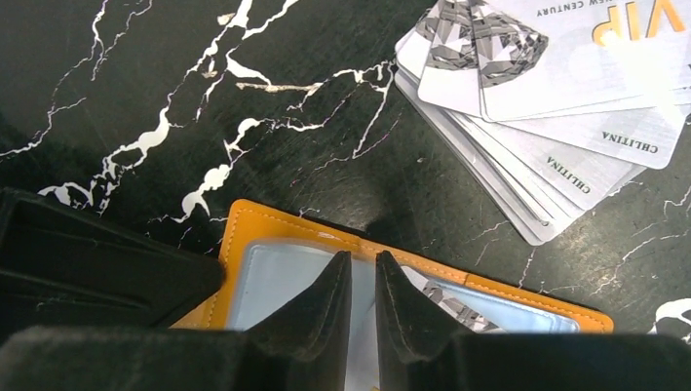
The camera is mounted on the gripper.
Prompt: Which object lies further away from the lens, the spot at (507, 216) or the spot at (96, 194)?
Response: The spot at (96, 194)

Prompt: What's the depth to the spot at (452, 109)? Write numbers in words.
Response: Fifteen centimetres

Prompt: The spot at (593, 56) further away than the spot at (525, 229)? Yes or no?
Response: No

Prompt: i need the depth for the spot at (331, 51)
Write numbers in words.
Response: Seventeen centimetres

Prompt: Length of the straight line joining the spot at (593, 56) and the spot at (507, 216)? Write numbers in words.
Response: Six centimetres

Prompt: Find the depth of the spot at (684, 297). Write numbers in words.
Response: Fifteen centimetres

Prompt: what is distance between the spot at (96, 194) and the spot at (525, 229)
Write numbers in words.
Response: Nineteen centimetres

